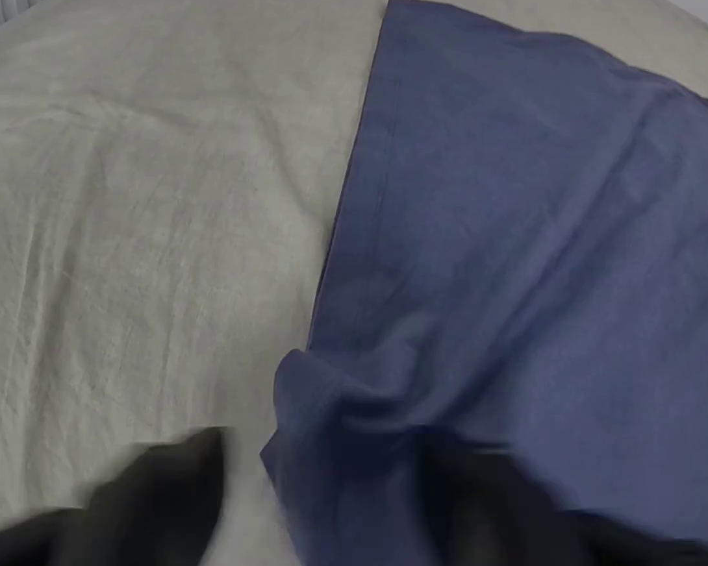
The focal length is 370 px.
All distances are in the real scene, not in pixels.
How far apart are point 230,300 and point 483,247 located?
0.12 m

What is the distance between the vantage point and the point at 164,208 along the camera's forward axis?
0.18 m

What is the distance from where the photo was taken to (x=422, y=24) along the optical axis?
269 millimetres

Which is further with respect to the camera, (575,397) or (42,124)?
(42,124)

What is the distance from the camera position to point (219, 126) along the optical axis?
20.4 centimetres

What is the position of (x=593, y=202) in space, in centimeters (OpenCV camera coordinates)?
(14.5, -4.7, 18.9)

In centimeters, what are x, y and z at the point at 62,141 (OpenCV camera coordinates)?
(-21.6, -10.6, 20.2)

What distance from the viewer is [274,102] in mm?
214

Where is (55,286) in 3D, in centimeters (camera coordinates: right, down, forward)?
(-16.0, 0.4, 15.4)

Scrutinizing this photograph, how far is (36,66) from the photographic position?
0.854ft

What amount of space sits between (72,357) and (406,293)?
162mm

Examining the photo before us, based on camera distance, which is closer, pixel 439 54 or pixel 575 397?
pixel 575 397

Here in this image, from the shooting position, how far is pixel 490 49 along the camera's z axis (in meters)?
0.26

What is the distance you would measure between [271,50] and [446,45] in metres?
0.14

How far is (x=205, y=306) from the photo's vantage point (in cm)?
15.6

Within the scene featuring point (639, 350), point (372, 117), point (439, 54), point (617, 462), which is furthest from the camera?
point (439, 54)

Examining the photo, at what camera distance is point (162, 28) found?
0.888ft

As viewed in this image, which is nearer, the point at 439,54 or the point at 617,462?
the point at 617,462

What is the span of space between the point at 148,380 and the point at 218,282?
0.06 metres

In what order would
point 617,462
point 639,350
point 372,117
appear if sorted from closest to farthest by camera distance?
point 617,462 < point 639,350 < point 372,117

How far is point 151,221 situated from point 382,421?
5.95 inches

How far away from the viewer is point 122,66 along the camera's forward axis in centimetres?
24.3

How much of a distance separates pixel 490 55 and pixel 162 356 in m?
0.31
